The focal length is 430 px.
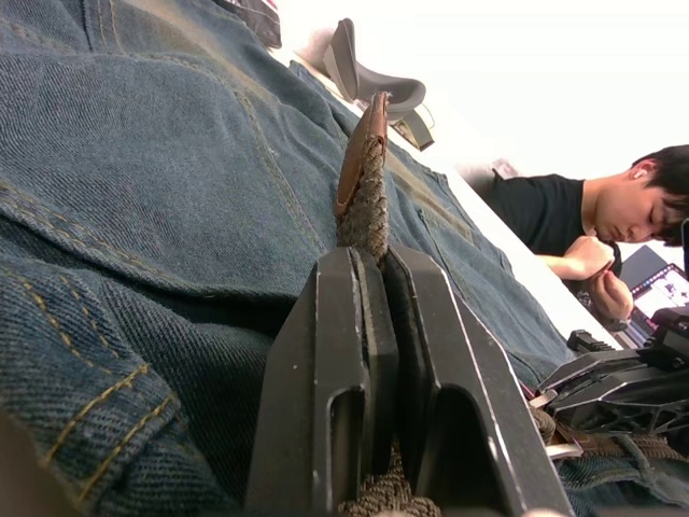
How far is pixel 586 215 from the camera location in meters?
1.01

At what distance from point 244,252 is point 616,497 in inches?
8.25

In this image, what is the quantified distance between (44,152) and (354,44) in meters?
0.56

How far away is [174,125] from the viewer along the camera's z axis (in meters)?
0.18

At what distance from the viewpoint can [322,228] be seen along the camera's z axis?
0.690 ft

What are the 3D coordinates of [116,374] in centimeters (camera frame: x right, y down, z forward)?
(-3.7, 1.9, 6.9)

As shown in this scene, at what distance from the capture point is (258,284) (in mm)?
148

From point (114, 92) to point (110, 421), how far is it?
5.48 inches

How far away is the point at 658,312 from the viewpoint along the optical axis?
211 mm

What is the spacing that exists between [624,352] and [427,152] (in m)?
0.57

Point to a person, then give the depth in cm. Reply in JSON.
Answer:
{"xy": [603, 232], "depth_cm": 99.8}

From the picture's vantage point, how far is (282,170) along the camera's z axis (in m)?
0.23

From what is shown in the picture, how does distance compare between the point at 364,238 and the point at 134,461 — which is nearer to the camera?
the point at 134,461

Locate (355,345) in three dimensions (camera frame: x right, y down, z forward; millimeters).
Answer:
(2, 12, 60)

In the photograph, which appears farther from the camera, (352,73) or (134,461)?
(352,73)

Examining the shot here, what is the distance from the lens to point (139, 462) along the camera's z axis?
0.06 meters

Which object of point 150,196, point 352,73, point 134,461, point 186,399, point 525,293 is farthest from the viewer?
point 352,73

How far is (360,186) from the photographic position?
0.379 ft
